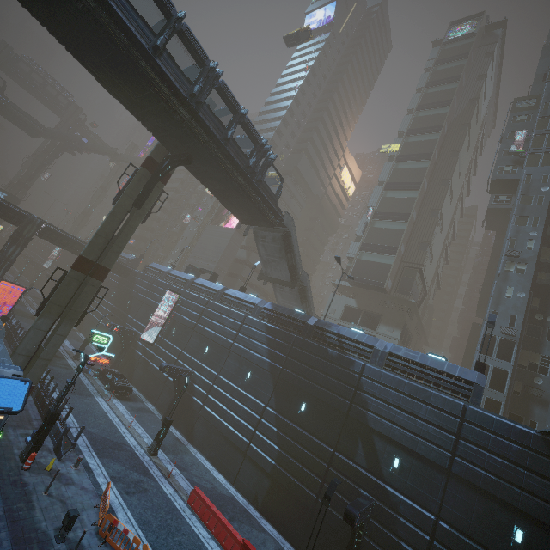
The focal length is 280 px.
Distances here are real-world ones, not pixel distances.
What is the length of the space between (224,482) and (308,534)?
6.78 metres

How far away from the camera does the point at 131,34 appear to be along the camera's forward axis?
13867 millimetres

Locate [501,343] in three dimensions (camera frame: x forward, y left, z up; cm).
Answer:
(2733, -2250, -679)

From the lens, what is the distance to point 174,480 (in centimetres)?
1766

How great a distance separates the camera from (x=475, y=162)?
61375 mm

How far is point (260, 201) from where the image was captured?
23.5m

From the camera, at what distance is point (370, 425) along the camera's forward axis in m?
17.5

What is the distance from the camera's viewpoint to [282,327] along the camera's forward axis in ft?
83.8

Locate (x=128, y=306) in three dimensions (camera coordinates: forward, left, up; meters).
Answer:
(38.72, 20.63, -4.42)

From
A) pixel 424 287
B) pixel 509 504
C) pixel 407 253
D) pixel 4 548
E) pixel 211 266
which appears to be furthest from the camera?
pixel 211 266

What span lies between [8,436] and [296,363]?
17618 millimetres

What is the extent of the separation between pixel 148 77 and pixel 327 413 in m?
23.7

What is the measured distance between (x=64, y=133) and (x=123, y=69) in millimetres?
61172

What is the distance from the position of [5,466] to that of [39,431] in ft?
5.40

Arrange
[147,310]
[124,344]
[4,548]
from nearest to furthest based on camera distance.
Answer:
1. [4,548]
2. [124,344]
3. [147,310]

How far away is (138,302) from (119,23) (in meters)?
31.2

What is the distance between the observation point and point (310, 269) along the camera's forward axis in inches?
2793

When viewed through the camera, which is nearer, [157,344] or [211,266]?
[157,344]

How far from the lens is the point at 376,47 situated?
236 ft

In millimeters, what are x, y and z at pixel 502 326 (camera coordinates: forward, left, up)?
(27469, -22705, -5193)

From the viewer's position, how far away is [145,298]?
121 ft

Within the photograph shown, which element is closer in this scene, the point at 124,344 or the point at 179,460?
the point at 179,460
